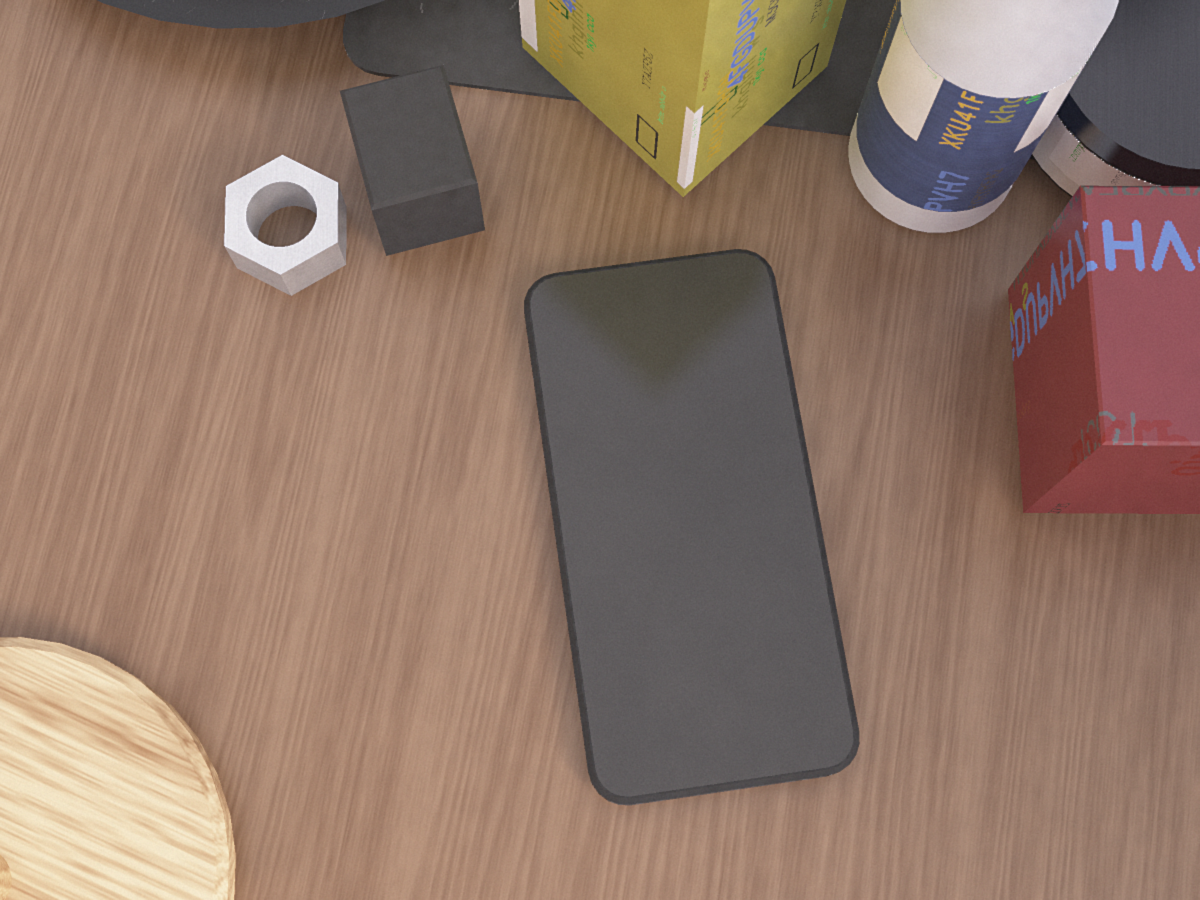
Question: For the log: distance between the spot at (1060, 143) and the nut near (272, 196) in m? Number only.
Answer: 0.228

Question: Is it more than 0.2 metres from the camera to the block near (414, 159)? Answer yes or no.
Answer: Yes

Question: Where along the depth axis is the nut near (272, 196), counting from the camera in m? Number only.
Answer: 0.462

Question: Tell me how far into the scene the phone near (687, 529) sits, measured from the camera. Measure in m. Number only.
Answer: 0.437

Question: What's the z-distance of the spot at (1198, 207) from the camera in m? Number only.
Answer: 0.394

